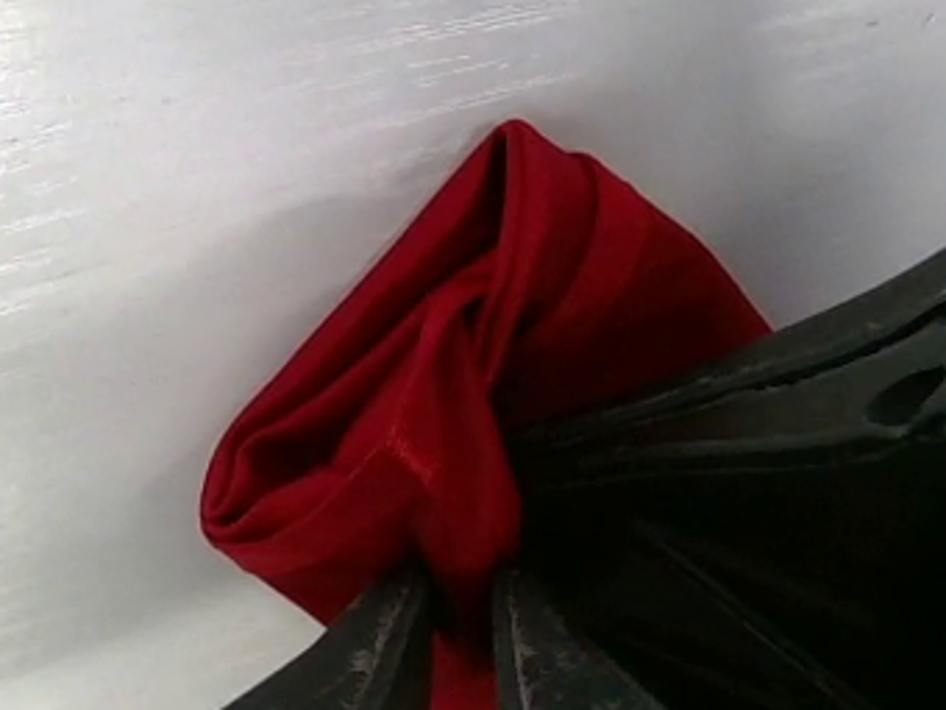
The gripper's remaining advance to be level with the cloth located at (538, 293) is 28 millimetres.
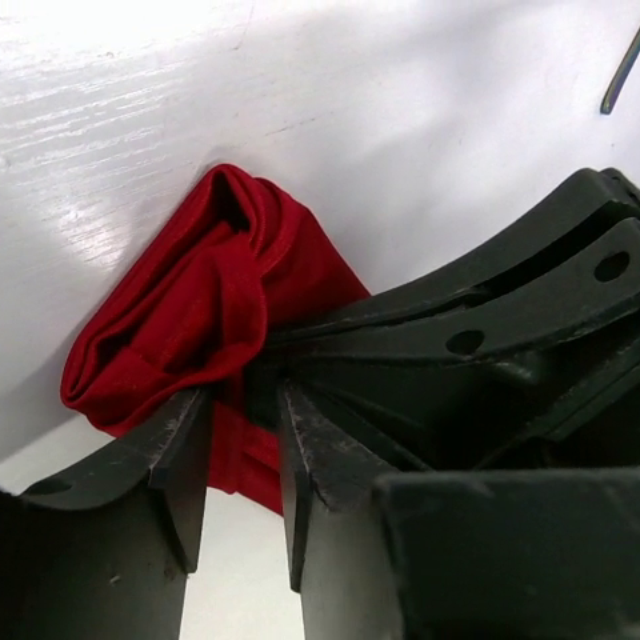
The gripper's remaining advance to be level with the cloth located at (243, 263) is 19 millimetres.
